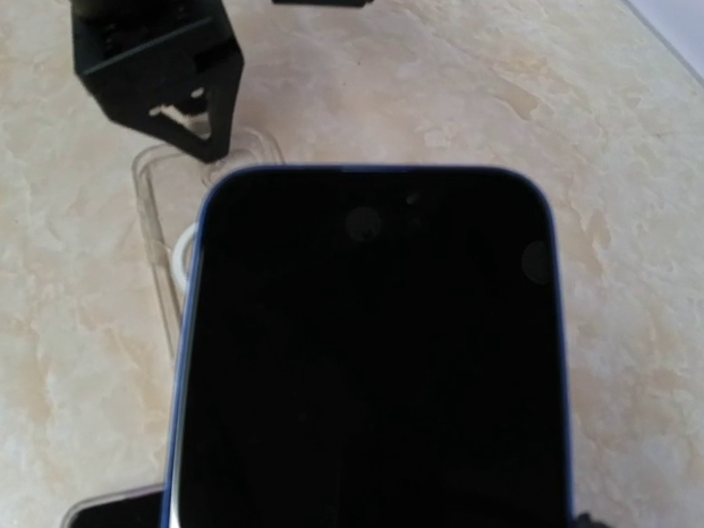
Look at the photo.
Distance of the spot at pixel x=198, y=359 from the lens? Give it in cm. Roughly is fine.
10
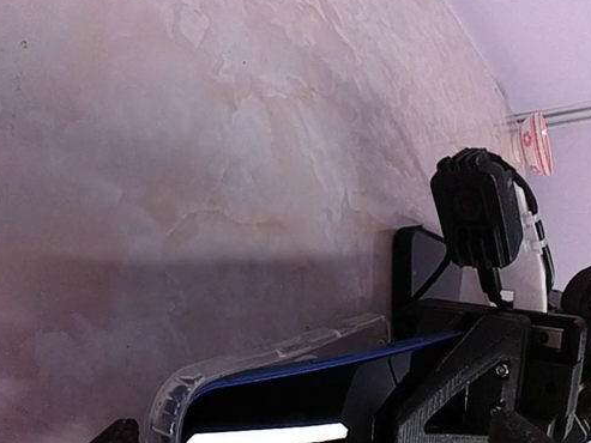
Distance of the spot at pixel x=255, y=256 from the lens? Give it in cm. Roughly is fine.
17
